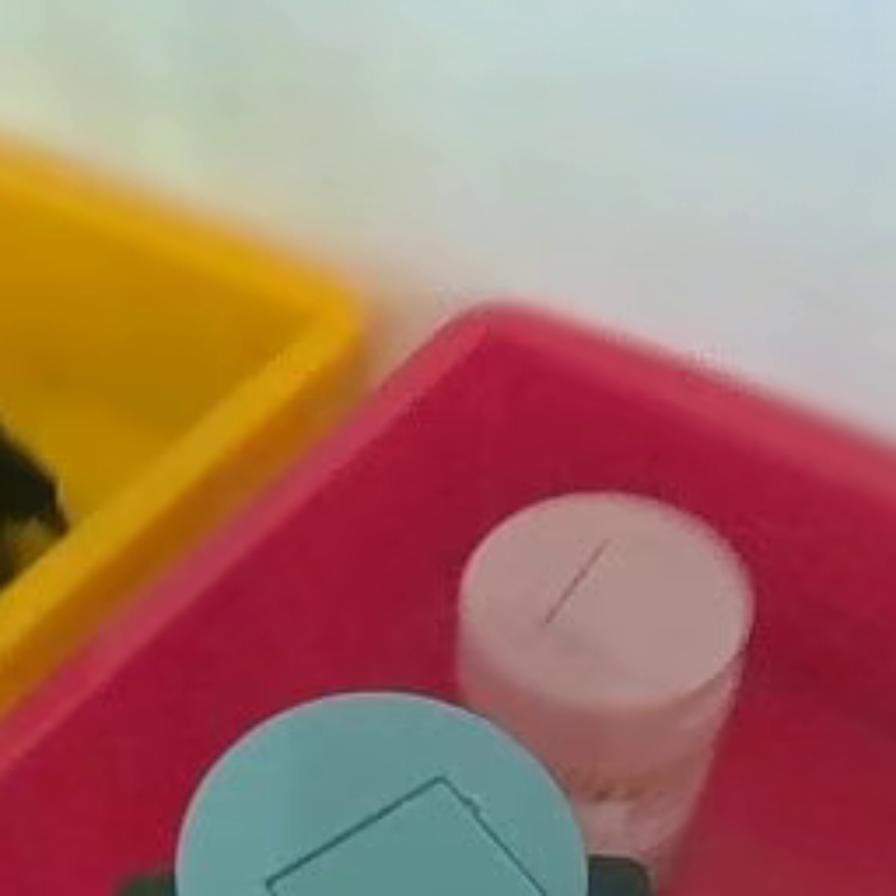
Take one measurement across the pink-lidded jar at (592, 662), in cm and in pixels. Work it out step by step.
Real size ≈ 4.9 cm
Edges: (458, 618), (730, 709)
Apparent size = sqrt((730 - 458)^2 + (709 - 618)^2) = 287 px
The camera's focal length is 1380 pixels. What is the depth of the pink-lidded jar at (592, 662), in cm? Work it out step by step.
Distance from the camera = focal length * real size / apparent size = 1380 * 4.9 / 287 = 23.6 cm
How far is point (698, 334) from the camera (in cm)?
30.2
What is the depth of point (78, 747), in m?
0.248
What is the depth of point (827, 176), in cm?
26.4
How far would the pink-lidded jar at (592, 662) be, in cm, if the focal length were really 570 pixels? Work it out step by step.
Distance from the camera = focal length * real size / apparent size = 570 * 4.9 / 287 = 9.7 cm
